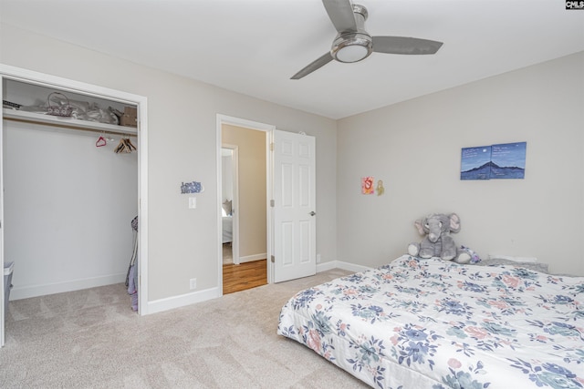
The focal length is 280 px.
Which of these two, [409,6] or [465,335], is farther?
[409,6]

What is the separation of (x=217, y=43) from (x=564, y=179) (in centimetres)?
340

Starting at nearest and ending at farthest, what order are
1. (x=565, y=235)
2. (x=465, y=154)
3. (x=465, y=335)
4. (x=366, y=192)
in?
(x=465, y=335), (x=565, y=235), (x=465, y=154), (x=366, y=192)

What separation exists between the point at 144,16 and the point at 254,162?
11.0ft

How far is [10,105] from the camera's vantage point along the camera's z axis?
293cm

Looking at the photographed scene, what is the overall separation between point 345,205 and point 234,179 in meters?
2.06

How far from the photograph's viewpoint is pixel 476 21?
209 centimetres

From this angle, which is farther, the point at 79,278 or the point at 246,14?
the point at 79,278

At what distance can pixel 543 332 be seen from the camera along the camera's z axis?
5.30 feet

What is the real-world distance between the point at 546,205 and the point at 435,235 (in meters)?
1.03

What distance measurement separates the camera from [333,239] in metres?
4.68

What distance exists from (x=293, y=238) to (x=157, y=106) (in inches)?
93.9

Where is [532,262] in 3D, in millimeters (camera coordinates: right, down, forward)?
(2355, 670, 2740)

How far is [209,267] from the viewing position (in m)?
3.26

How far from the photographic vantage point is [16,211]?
128 inches

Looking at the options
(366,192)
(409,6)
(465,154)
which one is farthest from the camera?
(366,192)

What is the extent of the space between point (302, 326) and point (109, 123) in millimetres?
3294

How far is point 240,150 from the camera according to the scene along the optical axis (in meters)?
5.11

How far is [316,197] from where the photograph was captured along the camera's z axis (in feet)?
14.5

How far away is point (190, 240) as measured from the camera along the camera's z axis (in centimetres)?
312

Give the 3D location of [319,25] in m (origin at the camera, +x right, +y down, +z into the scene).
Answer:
(0.21, -1.29, 2.13)

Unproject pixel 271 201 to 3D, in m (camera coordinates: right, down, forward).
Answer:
(-0.28, 0.10, 3.86)

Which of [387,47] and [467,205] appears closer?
[387,47]
